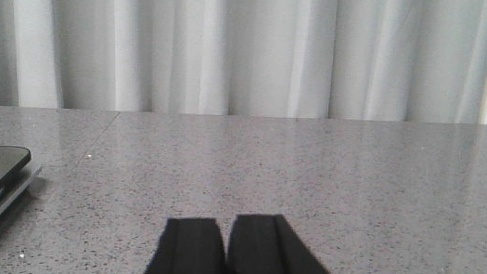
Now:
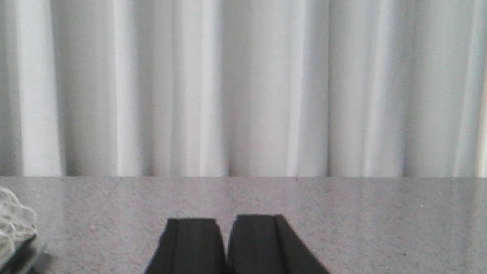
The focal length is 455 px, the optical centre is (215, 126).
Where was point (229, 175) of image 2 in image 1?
[229, 113]
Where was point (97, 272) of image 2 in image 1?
[93, 197]
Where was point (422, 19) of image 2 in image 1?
out of view
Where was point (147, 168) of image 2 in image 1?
[146, 103]
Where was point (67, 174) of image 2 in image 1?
[64, 106]
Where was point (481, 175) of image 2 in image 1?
[484, 121]
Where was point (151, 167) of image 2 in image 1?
[149, 103]
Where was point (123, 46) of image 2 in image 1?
out of view
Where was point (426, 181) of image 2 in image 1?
[428, 126]
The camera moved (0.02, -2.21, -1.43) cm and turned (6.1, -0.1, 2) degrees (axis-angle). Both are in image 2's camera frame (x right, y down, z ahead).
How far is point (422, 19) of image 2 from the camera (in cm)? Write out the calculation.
Match in image 1: out of view, so can't triangulate
Estimated depth ≈ 71.7 cm
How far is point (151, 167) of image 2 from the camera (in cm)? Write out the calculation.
Match in image 1: (149, 103)
Lens distortion: small
Corrected for the turn = (149, 103) rotated by (-6.1, 0.1, -2) degrees = (150, 154)
Shift in y = 154 − 167 = -13 px
Pixels from centre = 154 − 126 = 28 px
Depth = (focal length × move down − pixels from centre × move ahead) ÷ shift = (455 × (-2.21) − 28 × (-1.43)) ÷ (-13) = (-1005.55 − (-40.04)) ÷ (-13) = -965.51 ÷ (-13) = 74.3 cm
